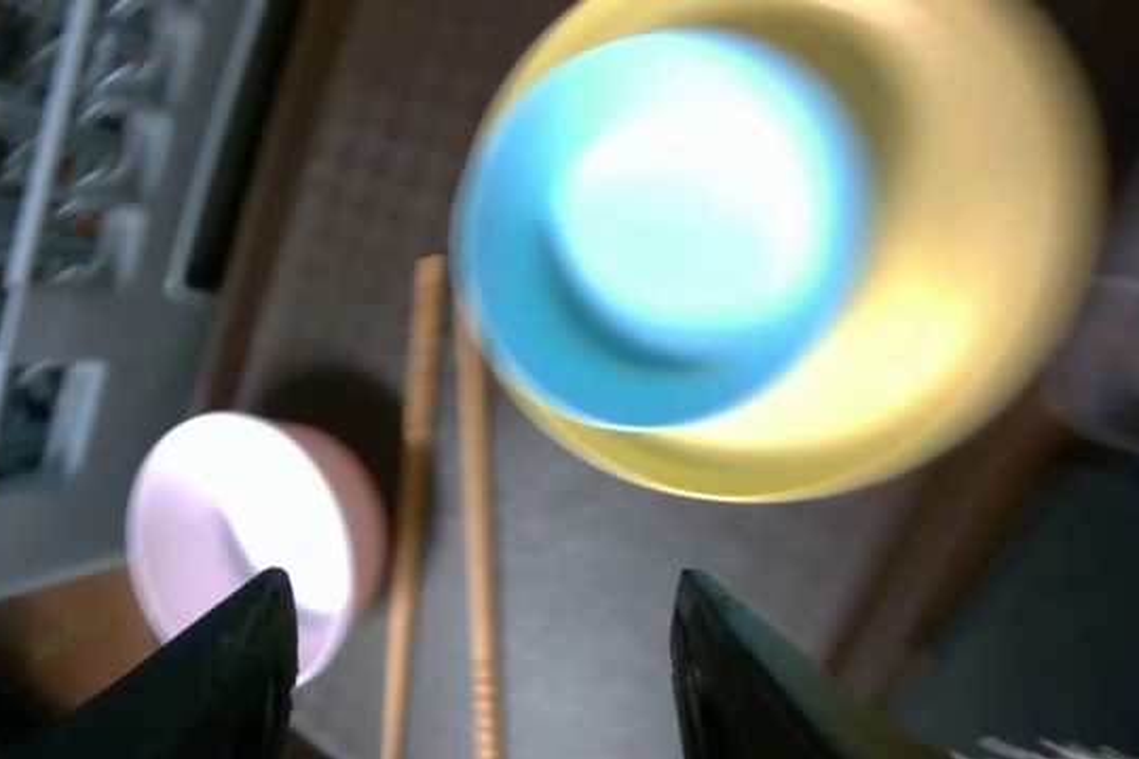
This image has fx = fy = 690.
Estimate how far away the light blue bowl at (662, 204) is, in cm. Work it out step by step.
Real span ≈ 14.3 cm
Opposite edges: (512, 375), (813, 74)
Span in the image = sqrt((813 - 512)^2 + (375 - 74)^2) = 426 px
Depth = focal length * real span / span in the image = 690 * 14.3 / 426 = 23.2 cm
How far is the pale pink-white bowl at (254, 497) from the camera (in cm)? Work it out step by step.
Real span ≈ 11.8 cm
Opposite edges: (129, 500), (378, 579)
Span in the image = sqrt((378 - 129)^2 + (579 - 500)^2) = 261 px
Depth = focal length * real span / span in the image = 690 * 11.8 / 261 = 31.2 cm
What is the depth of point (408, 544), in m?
0.303
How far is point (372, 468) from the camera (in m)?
0.310
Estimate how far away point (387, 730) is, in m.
0.315
